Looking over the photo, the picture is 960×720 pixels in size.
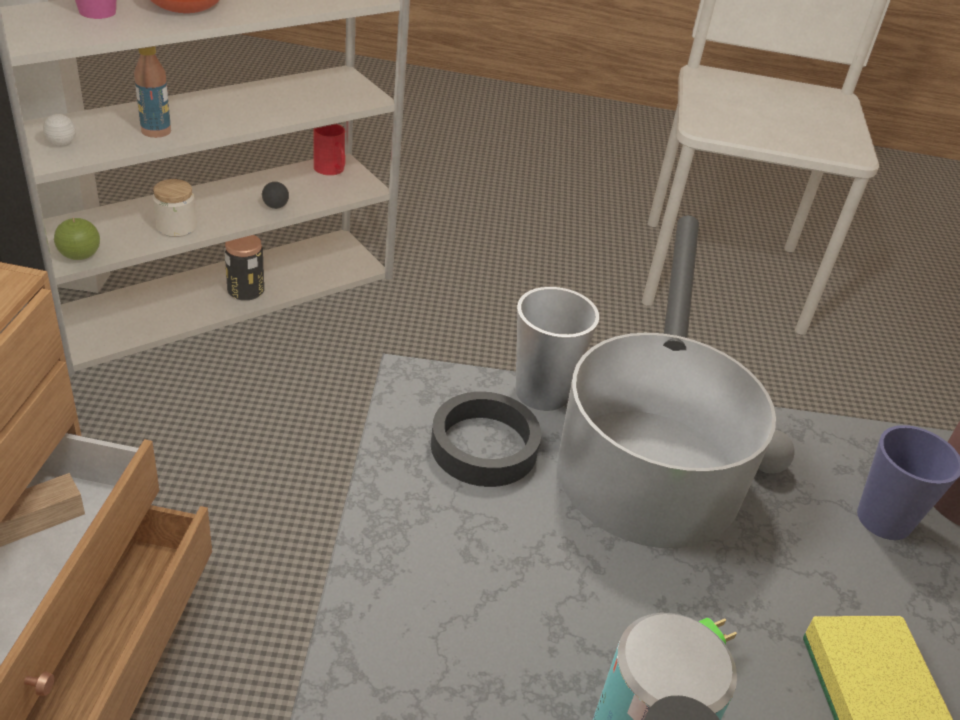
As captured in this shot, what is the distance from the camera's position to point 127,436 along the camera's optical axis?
6.249ft

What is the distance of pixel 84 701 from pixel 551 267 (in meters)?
1.547

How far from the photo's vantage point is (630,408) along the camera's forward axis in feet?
3.060

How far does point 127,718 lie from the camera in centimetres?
131.6

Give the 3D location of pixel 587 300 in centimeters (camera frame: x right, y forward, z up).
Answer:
(9.9, 90.4, 5.5)

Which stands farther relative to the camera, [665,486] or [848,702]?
[665,486]

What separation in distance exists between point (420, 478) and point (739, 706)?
31.2cm

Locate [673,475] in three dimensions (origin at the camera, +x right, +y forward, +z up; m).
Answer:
(0.149, 0.757, -0.089)

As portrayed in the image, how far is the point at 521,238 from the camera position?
8.544ft

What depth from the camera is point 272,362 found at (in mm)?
2117

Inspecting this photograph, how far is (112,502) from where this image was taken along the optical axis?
131.8cm

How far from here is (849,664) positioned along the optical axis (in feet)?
2.339

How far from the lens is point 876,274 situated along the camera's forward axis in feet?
8.719

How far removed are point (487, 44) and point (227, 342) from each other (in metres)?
1.635

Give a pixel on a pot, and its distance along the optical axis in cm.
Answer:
(666, 423), 92.7 cm

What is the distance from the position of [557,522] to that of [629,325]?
5.178 feet

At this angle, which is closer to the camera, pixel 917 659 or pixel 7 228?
pixel 917 659
